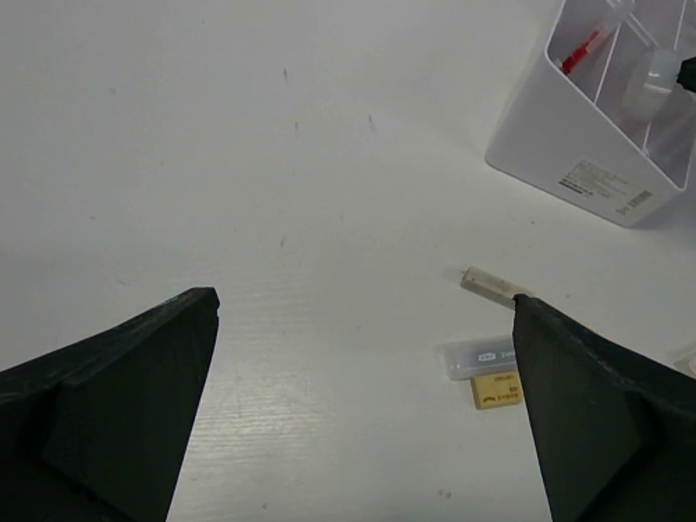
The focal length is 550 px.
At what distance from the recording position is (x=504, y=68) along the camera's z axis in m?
0.504

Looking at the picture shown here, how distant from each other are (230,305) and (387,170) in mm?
167

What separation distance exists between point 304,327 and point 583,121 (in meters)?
0.246

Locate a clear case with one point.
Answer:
(480, 355)

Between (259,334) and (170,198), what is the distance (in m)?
0.127

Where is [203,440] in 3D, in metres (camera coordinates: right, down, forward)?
(-0.093, 0.116, 0.365)

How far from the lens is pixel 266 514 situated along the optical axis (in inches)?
13.87

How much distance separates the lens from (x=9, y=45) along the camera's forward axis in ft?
1.504

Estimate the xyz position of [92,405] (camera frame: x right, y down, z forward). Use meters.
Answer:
(-0.041, 0.023, 0.092)

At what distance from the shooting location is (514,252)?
17.13 inches

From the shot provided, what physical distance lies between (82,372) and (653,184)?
1.352 ft

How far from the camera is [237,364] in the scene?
0.384 meters

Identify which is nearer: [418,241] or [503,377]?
[503,377]

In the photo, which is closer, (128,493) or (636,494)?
(636,494)

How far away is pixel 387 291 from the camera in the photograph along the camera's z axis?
413mm

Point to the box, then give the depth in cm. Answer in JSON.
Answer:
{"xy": [593, 170], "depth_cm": 40.8}

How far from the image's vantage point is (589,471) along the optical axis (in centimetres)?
9.3

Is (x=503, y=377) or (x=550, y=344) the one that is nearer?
(x=550, y=344)

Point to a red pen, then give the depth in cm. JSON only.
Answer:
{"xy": [579, 50], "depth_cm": 40.5}

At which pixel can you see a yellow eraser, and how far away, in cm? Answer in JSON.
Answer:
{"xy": [496, 389], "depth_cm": 38.2}

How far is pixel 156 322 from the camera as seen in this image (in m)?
0.119
